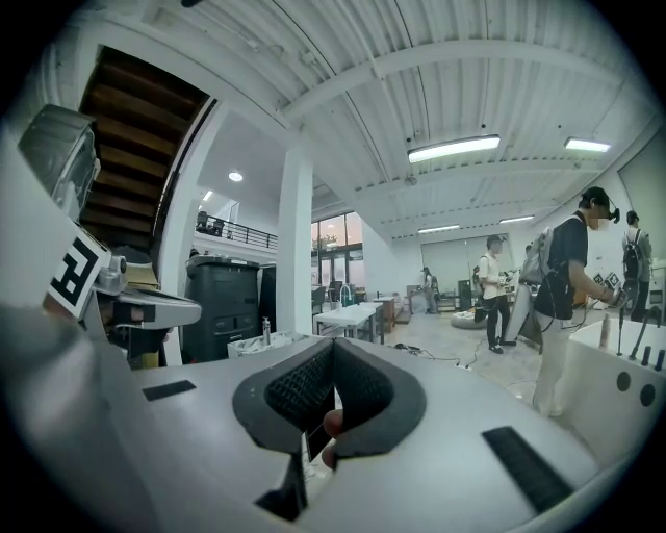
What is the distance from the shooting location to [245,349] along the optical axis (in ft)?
2.430

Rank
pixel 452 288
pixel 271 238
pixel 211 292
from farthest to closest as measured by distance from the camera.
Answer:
pixel 271 238 > pixel 452 288 > pixel 211 292

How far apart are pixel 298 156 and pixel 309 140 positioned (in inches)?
15.73

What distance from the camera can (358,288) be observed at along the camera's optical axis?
6280 mm

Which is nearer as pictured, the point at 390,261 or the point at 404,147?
the point at 404,147

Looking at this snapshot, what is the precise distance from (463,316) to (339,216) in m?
6.028

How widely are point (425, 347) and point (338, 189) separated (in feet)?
9.969

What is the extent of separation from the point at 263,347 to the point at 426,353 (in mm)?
2311

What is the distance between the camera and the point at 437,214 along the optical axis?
12.268ft

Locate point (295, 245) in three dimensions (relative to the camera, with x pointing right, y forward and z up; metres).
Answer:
(-0.325, 1.277, 0.127)

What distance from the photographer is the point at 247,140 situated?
2.976 metres

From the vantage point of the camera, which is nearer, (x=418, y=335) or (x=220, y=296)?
(x=220, y=296)

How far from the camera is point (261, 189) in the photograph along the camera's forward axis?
223.05 inches

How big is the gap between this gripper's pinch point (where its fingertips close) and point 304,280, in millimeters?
1248

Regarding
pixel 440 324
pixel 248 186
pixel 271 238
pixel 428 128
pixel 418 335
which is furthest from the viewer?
pixel 271 238

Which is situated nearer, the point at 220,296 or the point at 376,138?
the point at 220,296

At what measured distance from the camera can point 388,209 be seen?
3636 mm

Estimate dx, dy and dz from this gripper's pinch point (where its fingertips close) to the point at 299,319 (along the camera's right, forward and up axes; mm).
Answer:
(-278, 1111, -424)

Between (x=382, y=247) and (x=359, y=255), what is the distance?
98.8 cm

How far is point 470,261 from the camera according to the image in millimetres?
4312

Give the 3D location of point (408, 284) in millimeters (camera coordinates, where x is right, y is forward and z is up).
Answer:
(2666, 5311, -874)

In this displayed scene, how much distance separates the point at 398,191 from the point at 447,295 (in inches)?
163.65

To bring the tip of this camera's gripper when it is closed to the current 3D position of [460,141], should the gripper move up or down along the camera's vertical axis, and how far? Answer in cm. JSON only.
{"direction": "up", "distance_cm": 138.0}

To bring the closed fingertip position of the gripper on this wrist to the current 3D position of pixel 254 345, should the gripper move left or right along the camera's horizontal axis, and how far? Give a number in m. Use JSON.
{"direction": "left", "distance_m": 0.466}

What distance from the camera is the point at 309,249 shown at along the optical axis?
1.428 metres

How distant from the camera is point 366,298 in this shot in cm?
596.7

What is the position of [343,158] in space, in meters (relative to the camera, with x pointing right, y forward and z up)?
(0.142, 2.069, 1.489)
